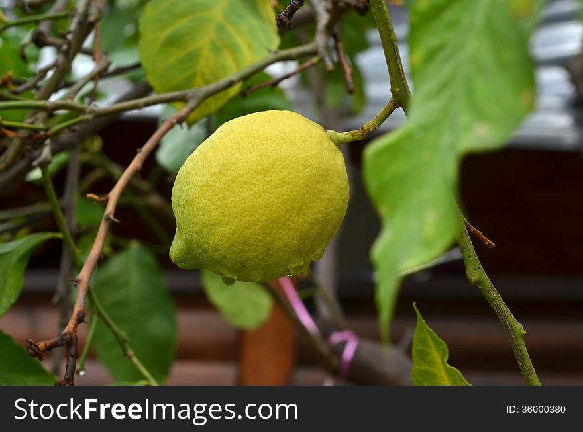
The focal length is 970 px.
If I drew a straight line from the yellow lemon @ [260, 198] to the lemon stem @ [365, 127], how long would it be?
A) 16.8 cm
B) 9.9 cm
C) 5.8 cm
C) 5.8 cm
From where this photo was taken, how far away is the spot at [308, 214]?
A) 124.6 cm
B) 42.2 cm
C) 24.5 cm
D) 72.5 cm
B) 42.2 cm
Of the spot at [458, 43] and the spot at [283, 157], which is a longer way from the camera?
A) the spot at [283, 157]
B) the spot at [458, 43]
A) the spot at [283, 157]
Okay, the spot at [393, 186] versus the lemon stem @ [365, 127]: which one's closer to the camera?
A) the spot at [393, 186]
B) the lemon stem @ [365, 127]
A) the spot at [393, 186]
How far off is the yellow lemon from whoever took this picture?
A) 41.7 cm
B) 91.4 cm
A) 41.7 cm
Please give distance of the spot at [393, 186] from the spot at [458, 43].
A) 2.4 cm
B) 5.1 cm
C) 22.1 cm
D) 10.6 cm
B) 5.1 cm
